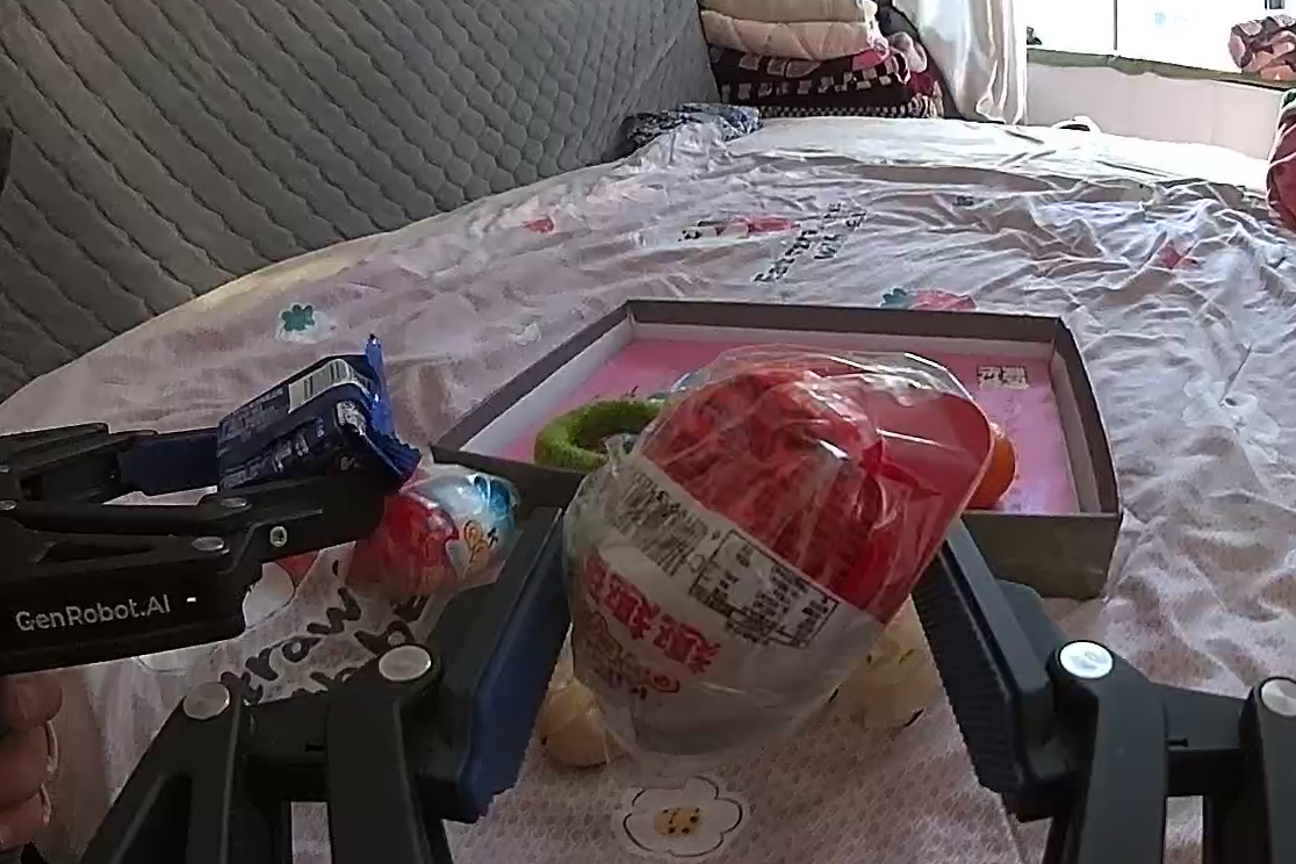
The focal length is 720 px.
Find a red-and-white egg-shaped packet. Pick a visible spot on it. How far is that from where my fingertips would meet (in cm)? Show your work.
Where the fingertips would meet: at (754, 534), depth ≈ 12.9 cm
Red-and-white egg-shaped packet: at (744, 554), depth ≈ 9.2 cm
Ahead = object depth - fingertip depth = 9.2 - 12.9 = -3.7 cm
Right of the fingertips ≈ -0.2 cm
Down from the fingertips ≈ -0.8 cm
Straight-line distance = sqrt(ahead^2 + right^2 + down^2) = sqrt((-3.7)^2 + (-0.2)^2 + (-0.8)^2) = 3.8 cm
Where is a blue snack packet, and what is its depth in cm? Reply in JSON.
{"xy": [325, 418], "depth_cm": 16.5}
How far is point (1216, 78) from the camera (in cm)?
233.8
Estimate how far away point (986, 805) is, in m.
0.162
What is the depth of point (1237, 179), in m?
1.037
